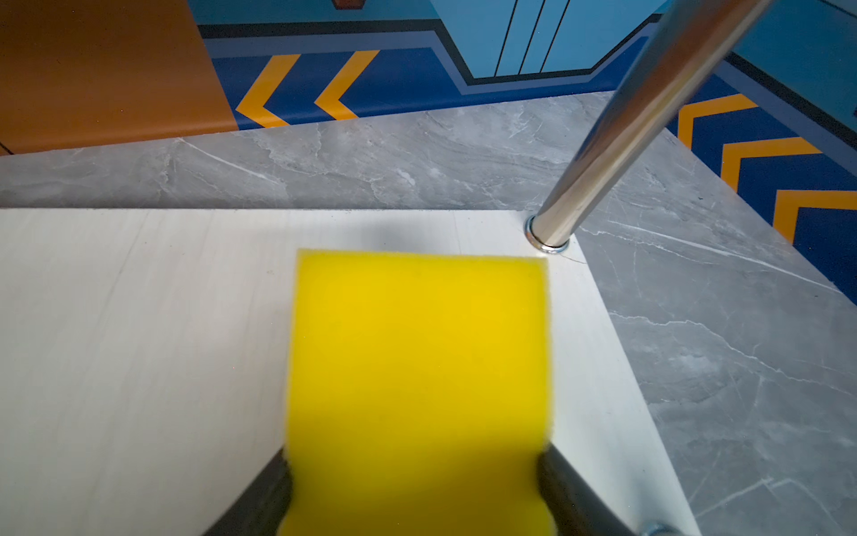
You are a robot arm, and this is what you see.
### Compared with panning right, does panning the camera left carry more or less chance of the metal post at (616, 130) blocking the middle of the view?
less

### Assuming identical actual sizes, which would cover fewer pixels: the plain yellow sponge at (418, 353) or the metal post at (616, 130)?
the metal post

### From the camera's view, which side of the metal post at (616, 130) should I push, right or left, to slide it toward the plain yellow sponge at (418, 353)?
right

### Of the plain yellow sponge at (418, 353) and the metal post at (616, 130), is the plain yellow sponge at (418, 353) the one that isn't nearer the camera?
no

